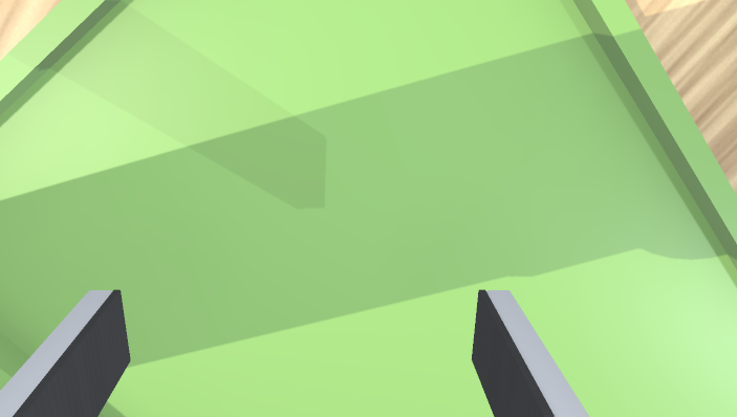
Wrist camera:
### Report the depth value at the tray @ (347, 200). Reply in plain English.
Maybe 0.15 m.

### Report the depth value at the point at (41, 153). Reply in plain English.
Maybe 0.14 m.

### Report the depth value at the point at (22, 359). Reply in plain English.
Maybe 0.16 m.

### Report the depth value at the point at (727, 281). Reply in plain English.
Maybe 0.17 m.

